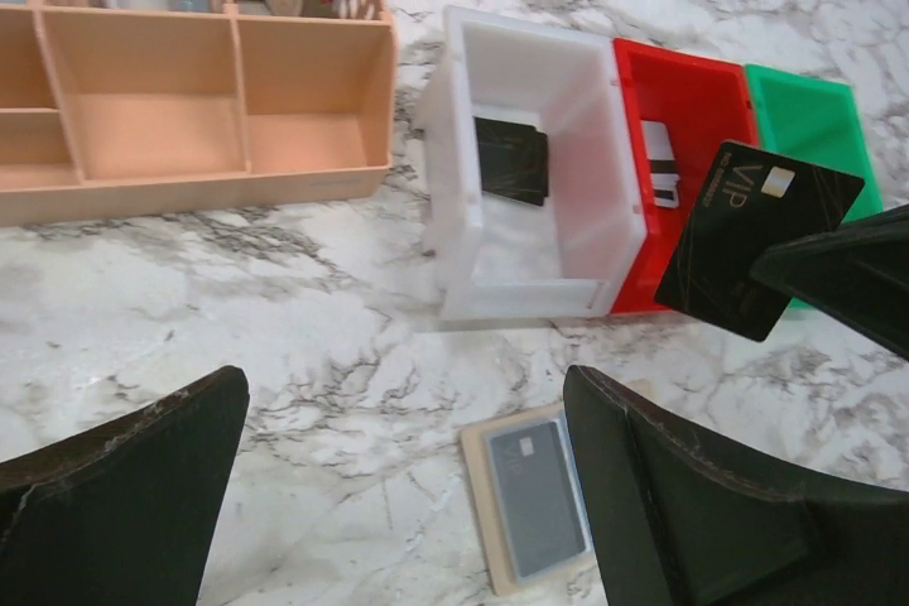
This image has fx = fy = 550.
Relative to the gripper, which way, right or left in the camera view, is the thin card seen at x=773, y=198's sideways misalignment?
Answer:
right
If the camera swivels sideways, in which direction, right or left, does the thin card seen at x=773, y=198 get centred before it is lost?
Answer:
right
